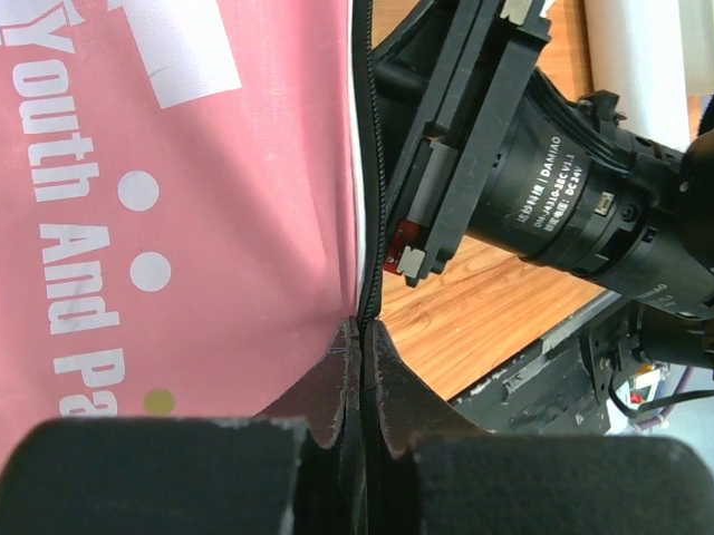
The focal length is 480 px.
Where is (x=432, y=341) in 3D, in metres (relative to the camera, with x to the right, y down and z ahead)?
(0.046, 0.045, 0.294)

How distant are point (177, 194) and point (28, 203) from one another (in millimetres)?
50

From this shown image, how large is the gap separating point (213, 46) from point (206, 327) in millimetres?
102

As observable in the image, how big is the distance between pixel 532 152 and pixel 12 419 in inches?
7.91

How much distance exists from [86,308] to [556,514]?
0.608 ft

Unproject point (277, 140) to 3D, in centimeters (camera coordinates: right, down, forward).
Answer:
(-2.8, -4.4, 16.8)

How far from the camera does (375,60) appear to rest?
14.7 cm

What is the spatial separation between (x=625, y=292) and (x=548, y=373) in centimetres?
21.4

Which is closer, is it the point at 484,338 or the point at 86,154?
the point at 86,154

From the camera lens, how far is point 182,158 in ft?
0.58

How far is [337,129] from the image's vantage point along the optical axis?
5.88 inches

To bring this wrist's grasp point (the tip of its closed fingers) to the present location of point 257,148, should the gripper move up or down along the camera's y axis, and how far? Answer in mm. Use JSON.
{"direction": "up", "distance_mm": 61}

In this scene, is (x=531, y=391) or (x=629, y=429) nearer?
(x=531, y=391)

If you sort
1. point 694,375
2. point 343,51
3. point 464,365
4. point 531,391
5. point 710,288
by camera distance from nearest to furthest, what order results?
point 343,51
point 710,288
point 464,365
point 531,391
point 694,375

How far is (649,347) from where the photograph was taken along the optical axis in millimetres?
428

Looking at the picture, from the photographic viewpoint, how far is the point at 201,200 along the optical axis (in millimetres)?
181

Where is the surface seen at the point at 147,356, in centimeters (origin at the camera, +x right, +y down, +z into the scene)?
(-7.9, 3.4, 18.4)

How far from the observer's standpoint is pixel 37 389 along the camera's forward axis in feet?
0.57

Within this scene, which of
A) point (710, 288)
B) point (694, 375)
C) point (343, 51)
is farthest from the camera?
point (694, 375)

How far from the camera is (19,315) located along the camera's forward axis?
0.17 m

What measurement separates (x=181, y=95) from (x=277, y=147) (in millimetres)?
40

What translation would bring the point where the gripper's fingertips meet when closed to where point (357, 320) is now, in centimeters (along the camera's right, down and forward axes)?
(-0.2, -0.4, -1.1)

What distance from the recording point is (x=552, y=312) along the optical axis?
14.77 inches

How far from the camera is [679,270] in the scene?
16.0cm

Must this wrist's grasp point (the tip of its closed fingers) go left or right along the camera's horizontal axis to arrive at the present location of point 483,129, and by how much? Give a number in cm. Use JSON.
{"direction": "right", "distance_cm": 3.6}

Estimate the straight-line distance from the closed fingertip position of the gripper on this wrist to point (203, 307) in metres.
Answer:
0.07
